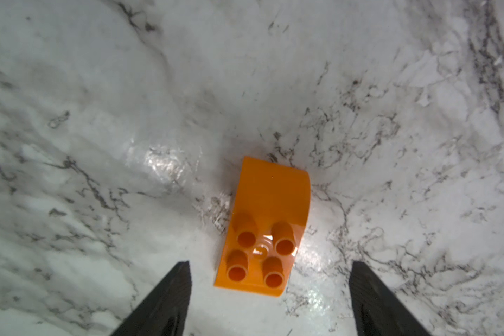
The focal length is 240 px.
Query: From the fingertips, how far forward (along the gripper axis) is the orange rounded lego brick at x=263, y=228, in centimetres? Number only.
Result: 0.7
